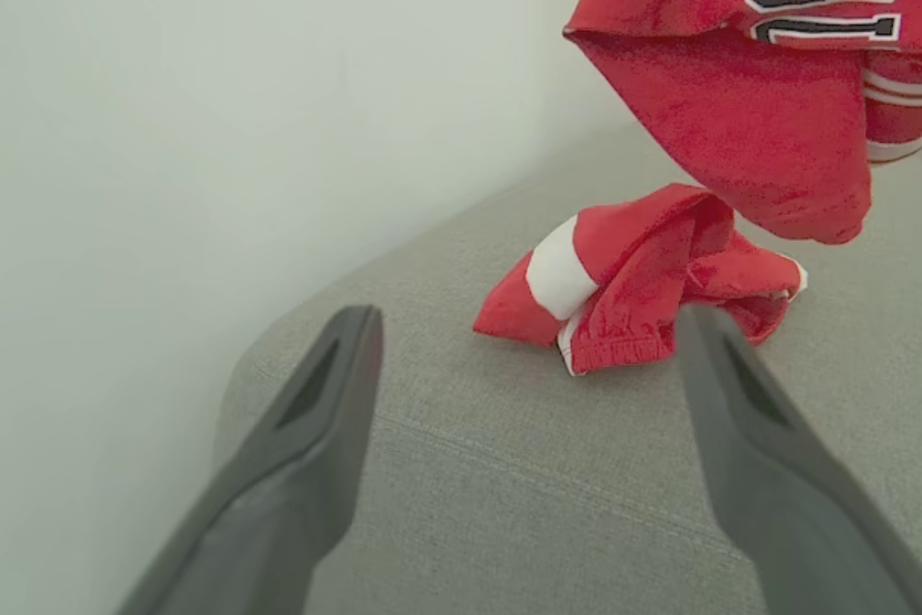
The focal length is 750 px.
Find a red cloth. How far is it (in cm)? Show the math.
Location: (644, 256)
Edges: (622, 204), (651, 362)
Apparent size = sqrt((651 - 622)^2 + (362 - 204)^2) = 161 px
True size ≈ 9.1 cm
Distance from the camera = focal length * true size / apparent size = 750 * 9.1 / 161 = 42.4 cm
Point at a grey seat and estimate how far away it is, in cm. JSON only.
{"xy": [536, 603], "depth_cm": 40.9}
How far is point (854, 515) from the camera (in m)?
0.068
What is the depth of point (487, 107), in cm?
96.3
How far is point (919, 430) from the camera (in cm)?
42.1
